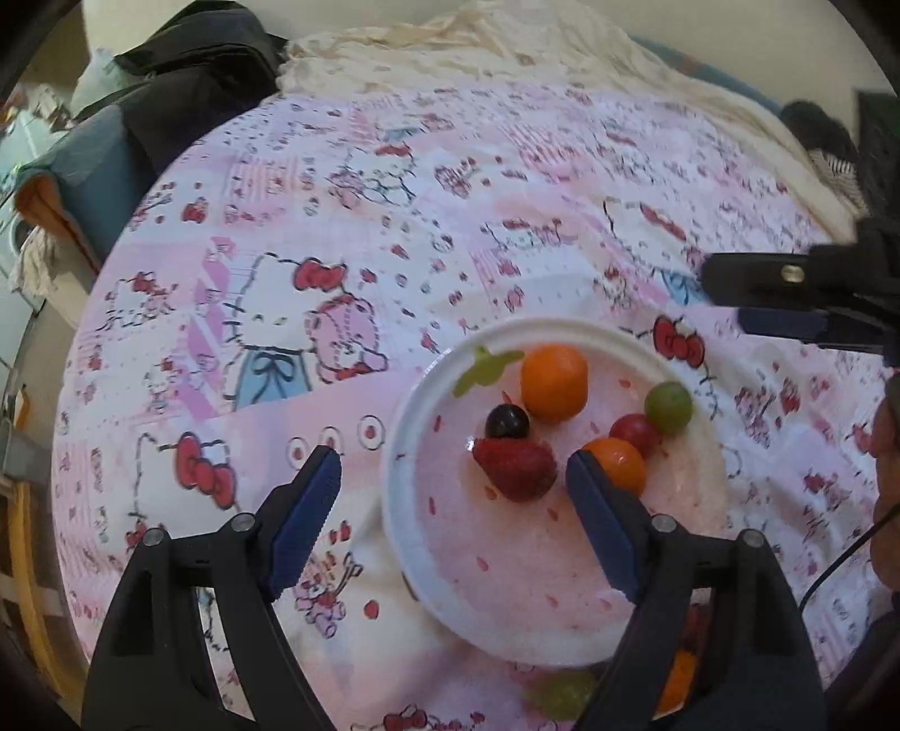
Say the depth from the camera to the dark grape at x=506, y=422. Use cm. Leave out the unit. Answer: 18.1
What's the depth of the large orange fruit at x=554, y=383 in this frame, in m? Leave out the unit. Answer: 0.177
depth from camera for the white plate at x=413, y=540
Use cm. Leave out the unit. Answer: 14.2
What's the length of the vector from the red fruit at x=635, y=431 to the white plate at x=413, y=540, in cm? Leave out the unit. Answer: 13.1
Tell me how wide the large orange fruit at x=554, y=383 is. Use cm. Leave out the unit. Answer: 3.8
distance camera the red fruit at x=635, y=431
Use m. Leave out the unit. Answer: 0.172
